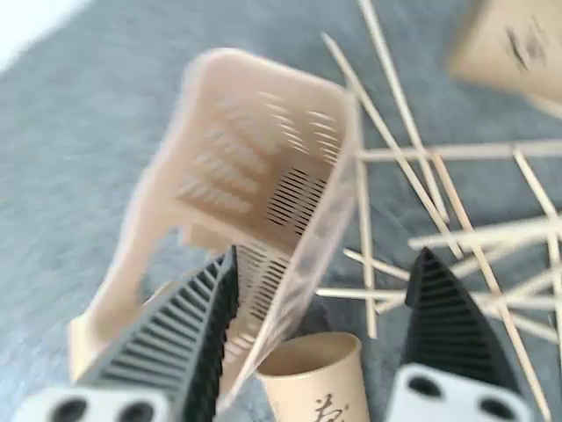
### What's the z-distance of pixel (287, 227) from the camera in m? Use a full sentence.
Pixel (287, 227) sits 0.313 m from the camera.

### Tell me: pixel (497, 119) or pixel (48, 312), which is nearer the camera? Use a full sentence.
When pixel (497, 119) and pixel (48, 312) are compared by distance to the camera, the closer is pixel (497, 119).

### Could you estimate how far pixel (415, 236) is from the camera in m? Use a full sentence.
Looking through the camera, pixel (415, 236) is about 0.294 m away.

